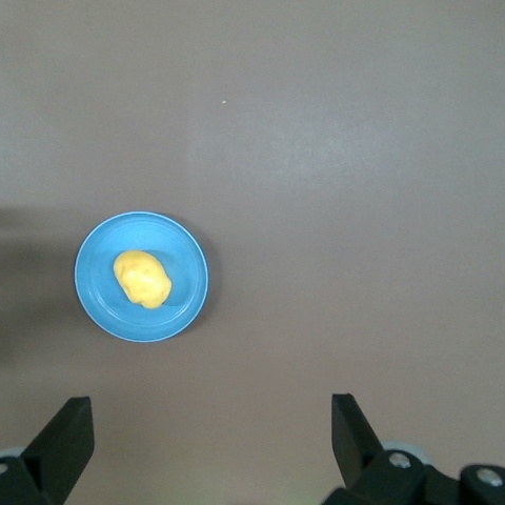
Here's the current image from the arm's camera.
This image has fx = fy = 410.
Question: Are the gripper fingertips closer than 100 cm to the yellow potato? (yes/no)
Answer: yes

